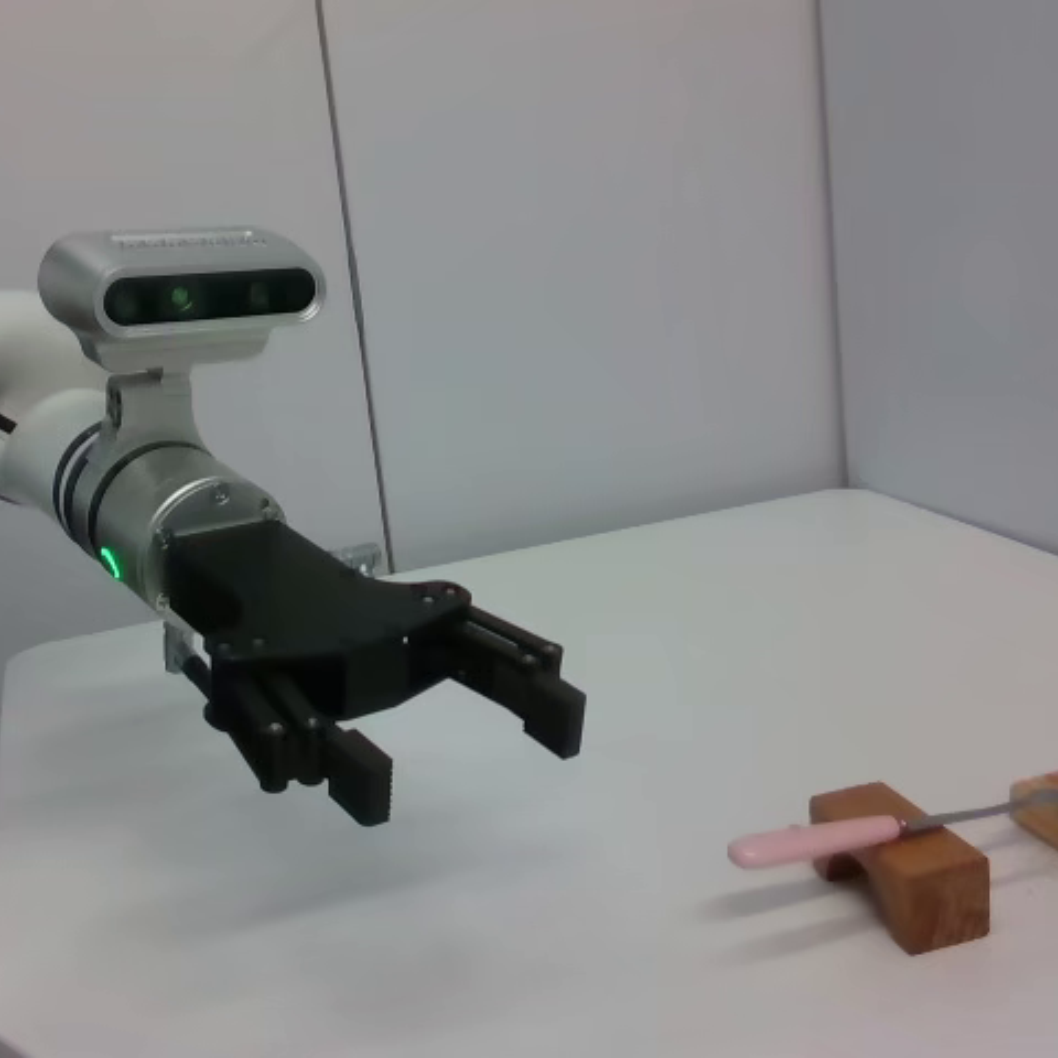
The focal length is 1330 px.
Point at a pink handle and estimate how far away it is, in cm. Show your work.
Location: (799, 843)
Edge pixels: (730, 854), (900, 828)
Apparent size = sqrt((900 - 730)**2 + (854 - 828)**2) = 172 px
True size ~ 5.6 cm
Distance from the camera = focal length * true size / apparent size = 1330 * 5.6 / 172 = 43.3 cm
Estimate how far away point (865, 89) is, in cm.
85.6
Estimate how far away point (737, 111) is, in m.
0.899
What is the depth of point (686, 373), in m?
0.938
